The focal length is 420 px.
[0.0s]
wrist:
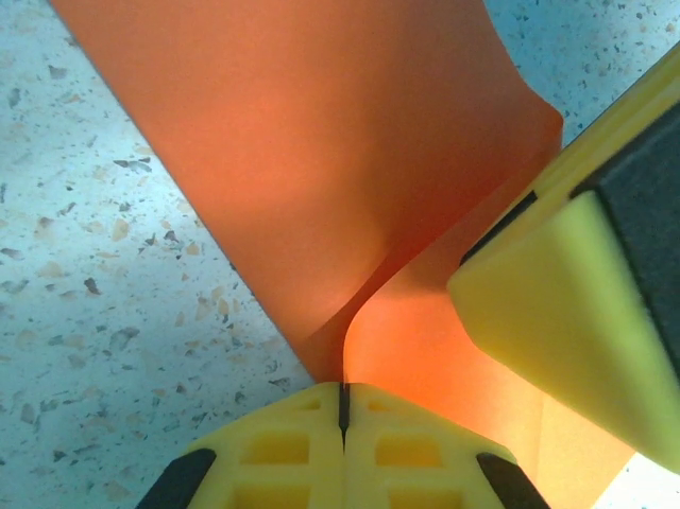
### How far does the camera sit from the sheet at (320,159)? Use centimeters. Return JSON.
{"answer_cm": 9.6}

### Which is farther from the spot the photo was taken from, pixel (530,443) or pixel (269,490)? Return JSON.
{"answer": "pixel (530,443)"}

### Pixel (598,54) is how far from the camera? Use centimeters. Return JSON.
{"answer_cm": 12.5}

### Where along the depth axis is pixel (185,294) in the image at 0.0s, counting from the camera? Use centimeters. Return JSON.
{"answer_cm": 8.7}

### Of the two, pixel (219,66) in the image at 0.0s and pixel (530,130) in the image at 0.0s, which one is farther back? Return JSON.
{"answer": "pixel (530,130) in the image at 0.0s"}

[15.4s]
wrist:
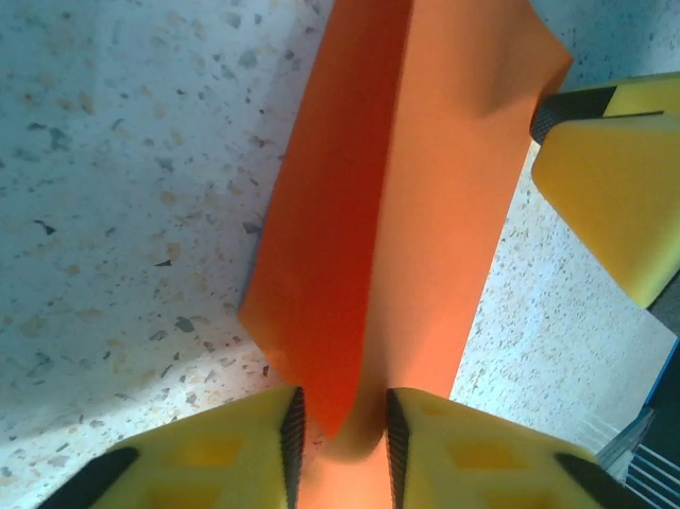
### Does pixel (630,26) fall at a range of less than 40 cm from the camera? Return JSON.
{"answer": true}

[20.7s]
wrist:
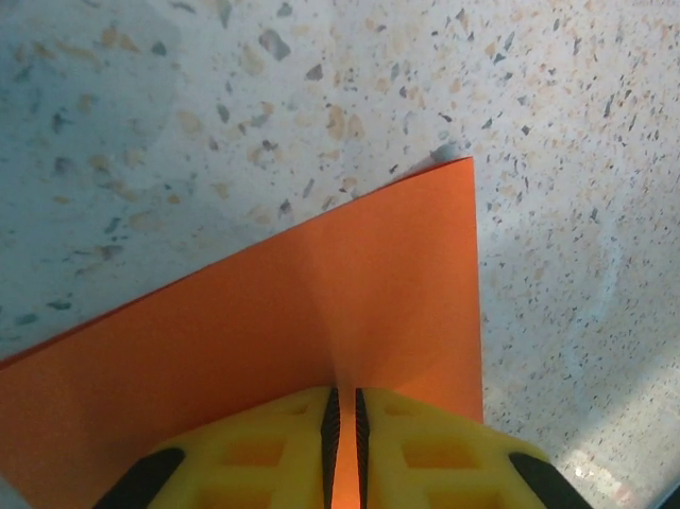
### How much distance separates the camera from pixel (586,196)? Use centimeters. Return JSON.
{"answer_cm": 12.1}

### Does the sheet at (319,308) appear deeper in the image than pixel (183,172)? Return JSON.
{"answer": true}

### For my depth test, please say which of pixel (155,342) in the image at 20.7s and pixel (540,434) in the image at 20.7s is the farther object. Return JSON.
{"answer": "pixel (540,434) in the image at 20.7s"}

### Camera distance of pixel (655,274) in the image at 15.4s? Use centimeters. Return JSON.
{"answer_cm": 7.7}

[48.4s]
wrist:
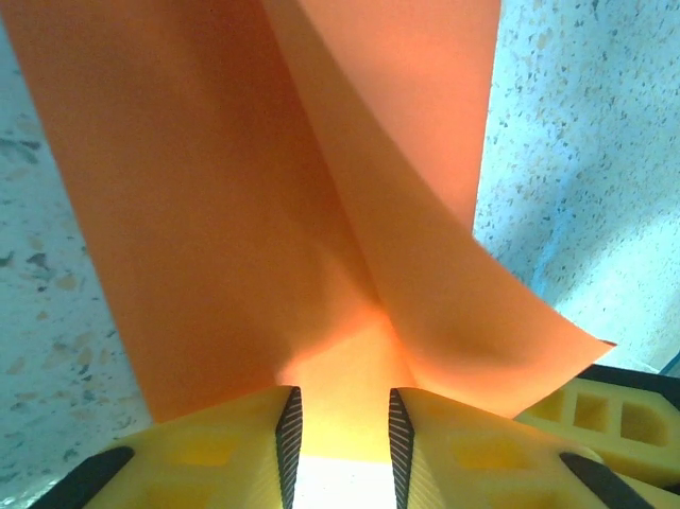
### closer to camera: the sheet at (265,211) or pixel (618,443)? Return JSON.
{"answer": "sheet at (265,211)"}

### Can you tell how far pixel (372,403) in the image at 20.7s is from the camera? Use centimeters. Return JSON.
{"answer_cm": 7.8}

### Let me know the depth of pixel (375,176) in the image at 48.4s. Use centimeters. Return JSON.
{"answer_cm": 9.3}

